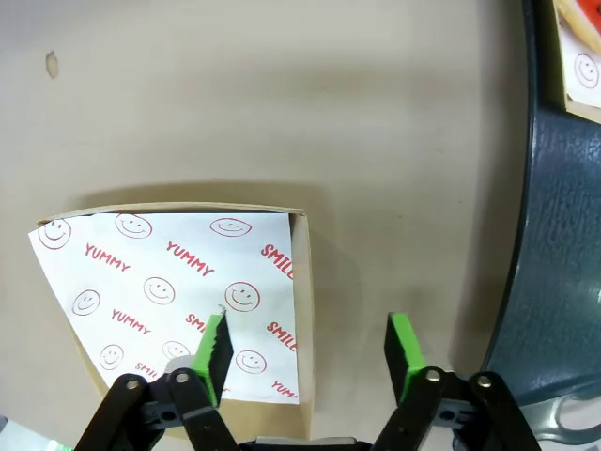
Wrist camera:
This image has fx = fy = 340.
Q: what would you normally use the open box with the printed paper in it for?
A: it's normally used for holding or serving food.
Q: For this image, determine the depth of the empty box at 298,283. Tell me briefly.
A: The camera is 16.5 cm from the empty box at 298,283.
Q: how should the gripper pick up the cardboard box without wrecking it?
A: grip a side wall gently, don't crush it
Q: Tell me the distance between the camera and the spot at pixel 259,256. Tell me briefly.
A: Roughly 15.9 cm.
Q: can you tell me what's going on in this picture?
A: a gripper with green-tipped fingers is over a pale surface, next to an open box lined with smiley-face paper, with a dark tray-like object on the right holding part of another lined box with something red and tan in it.
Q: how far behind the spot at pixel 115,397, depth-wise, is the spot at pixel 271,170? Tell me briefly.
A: Approximately 6.4 cm.
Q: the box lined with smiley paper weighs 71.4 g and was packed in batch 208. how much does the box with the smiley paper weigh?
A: it weighs 71.4 g.
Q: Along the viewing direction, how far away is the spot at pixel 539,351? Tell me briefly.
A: 16.7 cm.
